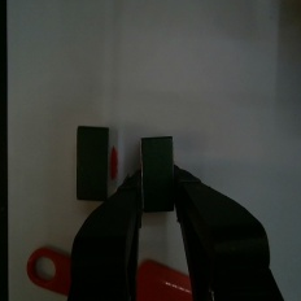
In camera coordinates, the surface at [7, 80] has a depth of 16.3 cm.
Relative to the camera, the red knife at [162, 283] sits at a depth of 16.5 cm.
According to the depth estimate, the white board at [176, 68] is 16.3 cm from the camera.
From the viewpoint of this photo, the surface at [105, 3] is 16.2 cm away.
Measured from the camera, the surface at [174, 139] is 16.4 cm away.
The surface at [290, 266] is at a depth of 16.6 cm.
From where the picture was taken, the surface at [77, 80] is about 16.3 cm away.
